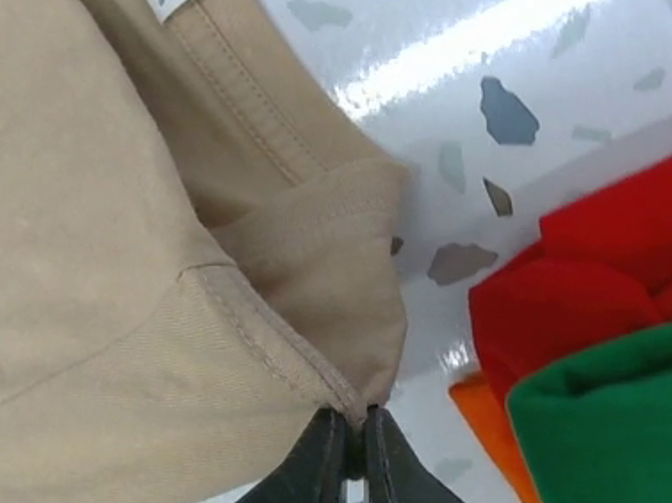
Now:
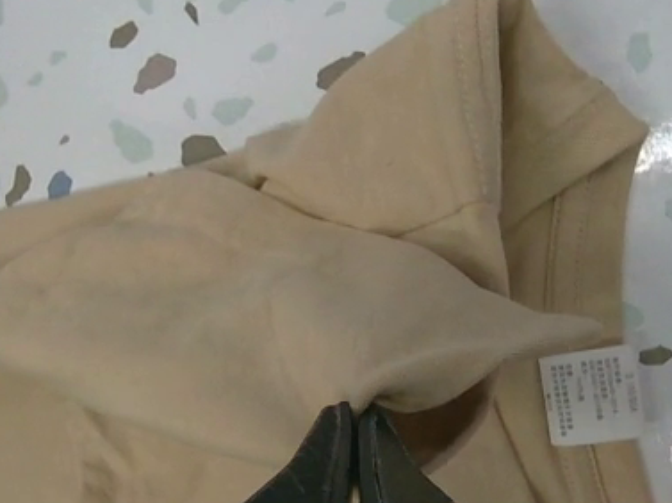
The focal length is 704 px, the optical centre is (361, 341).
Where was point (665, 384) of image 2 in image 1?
[407, 272]
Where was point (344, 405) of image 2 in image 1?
moved
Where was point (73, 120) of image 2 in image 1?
out of view
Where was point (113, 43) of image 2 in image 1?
out of view
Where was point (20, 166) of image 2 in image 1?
out of view
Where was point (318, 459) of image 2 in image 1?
on the gripper
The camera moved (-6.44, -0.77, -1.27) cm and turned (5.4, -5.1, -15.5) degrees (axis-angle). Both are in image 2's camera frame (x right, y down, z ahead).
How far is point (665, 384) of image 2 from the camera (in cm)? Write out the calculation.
Match in image 1: (407, 272)
Lens distortion: small
Without the rotation = (407, 272) rotated by (-5.4, 5.1, 15.5) degrees = (477, 361)
Shift in x = 477 - 665 = -188 px
Pixels from centre = 477 - 361 = 116 px
Depth = (focal length × move right - pixels from centre × move ahead) / shift = (704 × (-6.44) - 116 × (-1.27)) / (-188) = (-4533.76 - (-147.32)) / (-188) = -4386.44 / (-188) = 23.3 cm
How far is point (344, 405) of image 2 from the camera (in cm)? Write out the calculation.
Match in image 1: it moved, so can't triangulate
Estimated depth ≈ 14.4 cm
